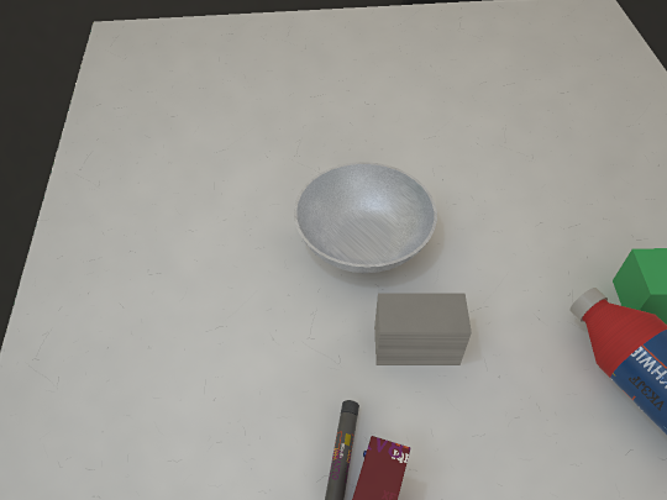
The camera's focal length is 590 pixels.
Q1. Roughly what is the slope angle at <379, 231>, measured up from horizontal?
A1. 0°.

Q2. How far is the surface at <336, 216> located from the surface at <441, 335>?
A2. 8 in.

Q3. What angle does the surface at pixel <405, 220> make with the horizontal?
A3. 42°.

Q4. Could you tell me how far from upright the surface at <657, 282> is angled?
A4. 90°.

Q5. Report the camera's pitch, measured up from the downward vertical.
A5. 40°.

